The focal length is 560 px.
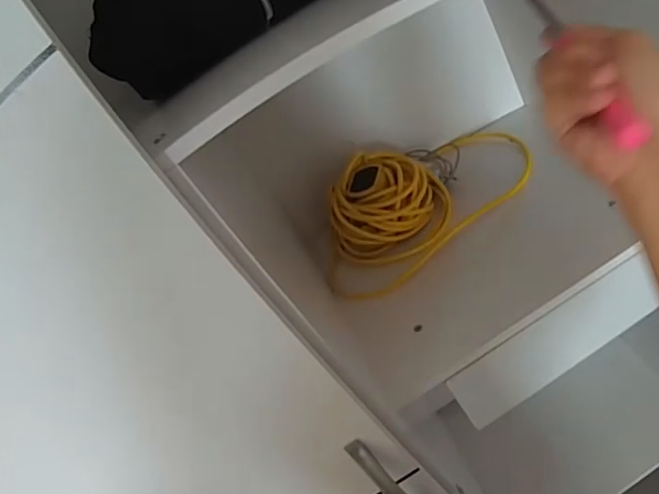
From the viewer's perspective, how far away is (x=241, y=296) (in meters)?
0.352

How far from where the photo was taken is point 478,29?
30.39 inches

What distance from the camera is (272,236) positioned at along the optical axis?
762mm

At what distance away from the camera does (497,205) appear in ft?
2.150

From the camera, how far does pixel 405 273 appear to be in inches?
25.46

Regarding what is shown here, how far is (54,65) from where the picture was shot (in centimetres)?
26.2

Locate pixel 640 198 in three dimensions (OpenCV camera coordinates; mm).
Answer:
(134, -26, 221)

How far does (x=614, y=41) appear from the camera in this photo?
232mm

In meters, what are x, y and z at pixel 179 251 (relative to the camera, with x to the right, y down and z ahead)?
(-0.090, 0.000, 0.329)

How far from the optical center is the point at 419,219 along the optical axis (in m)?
0.667

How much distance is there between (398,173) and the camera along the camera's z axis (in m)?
0.675

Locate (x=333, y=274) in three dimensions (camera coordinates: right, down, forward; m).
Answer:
(0.005, 0.035, 0.719)
